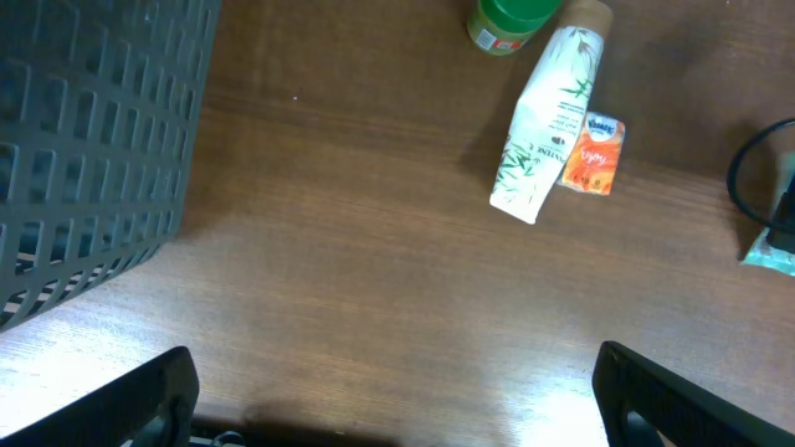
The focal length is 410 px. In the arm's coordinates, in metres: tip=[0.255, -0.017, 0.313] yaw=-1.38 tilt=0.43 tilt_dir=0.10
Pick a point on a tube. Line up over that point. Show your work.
Tube: pixel (555, 94)
Going straight down, the gripper lands at: (384, 249)
Offset right in the image ≈ 0.162 m
Offset up in the image ≈ 0.153 m
Image right, in the arm's axes = (cos(yaw), sin(yaw)) = (cos(-1.38), sin(-1.38)) = (0.190, -0.982)
Image up, in the arm's axes = (-sin(yaw), cos(yaw)) = (0.982, 0.190)
Move = offset right × image right + offset up × image up = 0.162 × (0.190, -0.982) + 0.153 × (0.982, 0.190) = (0.181, -0.130) m
New position = tip + move = (0.255, -0.017) + (0.181, -0.130) = (0.436, -0.147) m
Distance to move = √(0.181² + (-0.130)²) = 0.223 m
Already lined up (within 0.02 m)? 0.223 ≥ 0.02, so no
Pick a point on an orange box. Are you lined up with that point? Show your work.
Orange box: pixel (589, 171)
Going straight down, the gripper lands at: (384, 249)
Offset right in the image ≈ 0.203 m
Offset up in the image ≈ 0.081 m
Image right, in the arm's axes = (cos(yaw), sin(yaw)) = (cos(-1.38), sin(-1.38)) = (0.190, -0.982)
Image up, in the arm's axes = (-sin(yaw), cos(yaw)) = (0.982, 0.190)
Move = offset right × image right + offset up × image up = 0.203 × (0.190, -0.982) + 0.081 × (0.982, 0.190) = (0.118, -0.184) m
New position = tip + move = (0.255, -0.017) + (0.118, -0.184) = (0.373, -0.201) m
Distance to move = √(0.118² + (-0.184)²) = 0.219 m
Lined up (within 0.02 m)? 0.219 ≥ 0.02, so no
